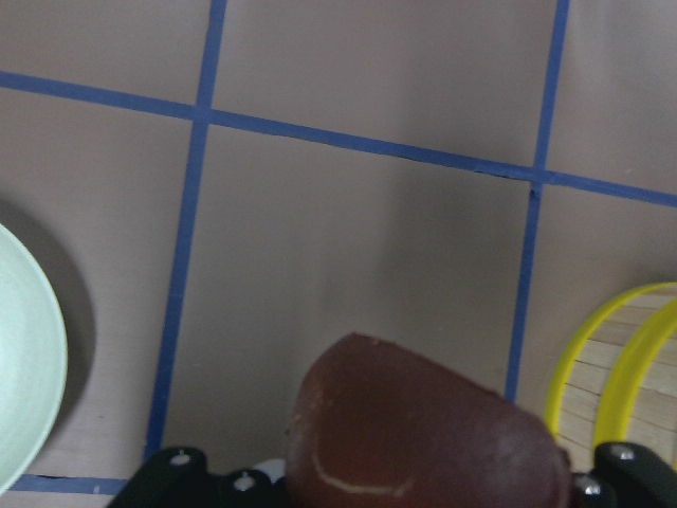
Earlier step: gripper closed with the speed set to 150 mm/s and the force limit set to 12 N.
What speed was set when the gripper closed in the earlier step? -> 150 mm/s
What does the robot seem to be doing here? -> It seems to be holding an object in its gripper and moving it over the surface.
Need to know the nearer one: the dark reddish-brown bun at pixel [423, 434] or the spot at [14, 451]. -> Pretty sure it's the dark reddish-brown bun at pixel [423, 434].
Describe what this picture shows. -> A dark reddish-brown object sits at a black gripper above a greyish surface with blue grid lines, with part of a pale round item on the left and a yellow-rimmed item on the right.
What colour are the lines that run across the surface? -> Blue
